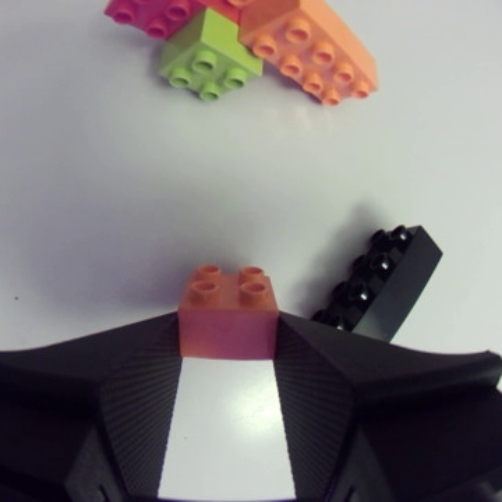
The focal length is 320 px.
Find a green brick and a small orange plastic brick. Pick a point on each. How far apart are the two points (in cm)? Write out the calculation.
Green brick: pixel (208, 64), depth ≈ 11.0 cm
Small orange plastic brick: pixel (226, 311), depth ≈ 10.0 cm
Offset in the image plane ≈ 9.1 cm
Depth offset = 11.0 − 10.0 = 1.0 cm
Distance = √(offset in the image plane² + depth offset²) = √(9.1² + 1.0²) = 9.2 cm
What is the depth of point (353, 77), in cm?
11.9
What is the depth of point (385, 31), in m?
0.16
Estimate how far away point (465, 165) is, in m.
0.16
